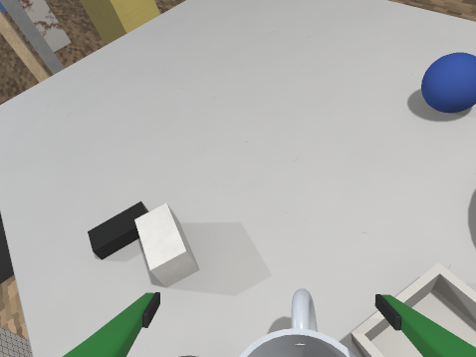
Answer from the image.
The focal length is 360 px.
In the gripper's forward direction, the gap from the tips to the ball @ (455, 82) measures 8 in.
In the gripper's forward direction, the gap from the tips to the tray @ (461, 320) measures 4 in.
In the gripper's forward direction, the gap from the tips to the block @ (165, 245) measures 6 in.
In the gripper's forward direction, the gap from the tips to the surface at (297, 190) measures 8 in.
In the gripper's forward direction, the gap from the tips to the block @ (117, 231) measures 8 in.
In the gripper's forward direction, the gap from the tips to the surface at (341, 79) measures 13 in.
